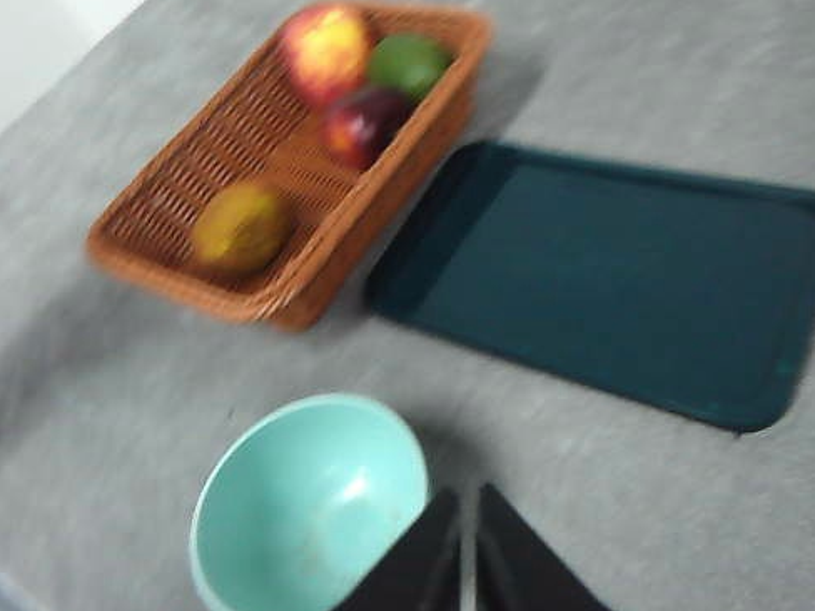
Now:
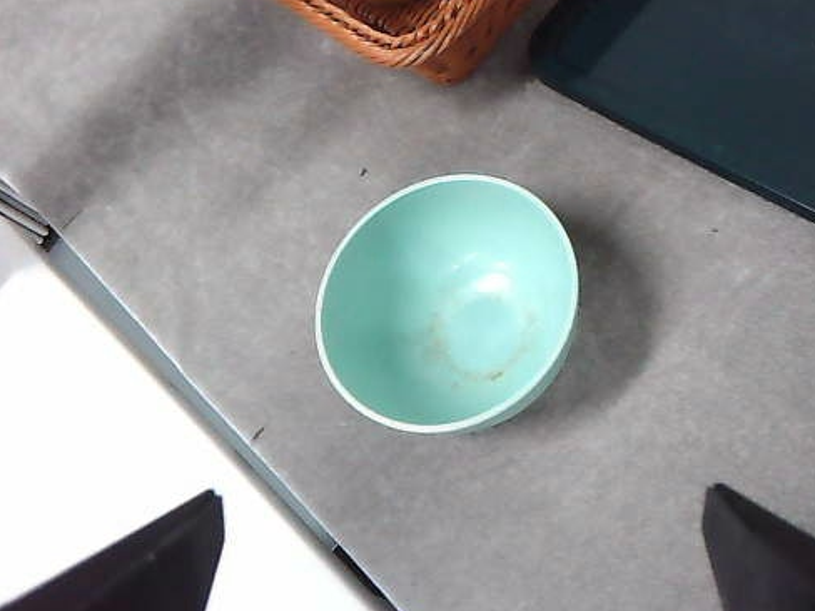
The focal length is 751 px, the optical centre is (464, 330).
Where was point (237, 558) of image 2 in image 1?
out of view
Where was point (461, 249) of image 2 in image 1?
[325, 465]
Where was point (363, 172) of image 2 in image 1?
[229, 415]
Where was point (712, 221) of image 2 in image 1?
[534, 406]
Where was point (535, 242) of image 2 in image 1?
[388, 447]
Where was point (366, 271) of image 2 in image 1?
[237, 499]
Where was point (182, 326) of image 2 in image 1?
[56, 593]
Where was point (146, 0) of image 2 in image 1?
[14, 297]
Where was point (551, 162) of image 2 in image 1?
[396, 380]
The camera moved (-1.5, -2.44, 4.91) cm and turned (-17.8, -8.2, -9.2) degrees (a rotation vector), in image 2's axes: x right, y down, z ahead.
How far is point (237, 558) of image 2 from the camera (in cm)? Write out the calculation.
Match in image 1: out of view, so can't triangulate
Estimated depth ~ 37.2 cm
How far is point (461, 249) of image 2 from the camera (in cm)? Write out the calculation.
Match in image 1: (325, 465)
Lens distortion: small
Corrected for the turn = (325, 465) rotated by (17.8, 8.2, 9.2) degrees = (434, 215)
Shift in y = 215 - 249 = -34 px
Pixels from centre = 215 - 330 = -115 px
Depth = (focal length * move down - pixels from centre * move ahead) / shift = (751 * (-2.44) - (-115) * 4.91) / (-34) = (-1832.44 - (-564.65)) / (-34) = -1267.79 / (-34) = 37.3 cm
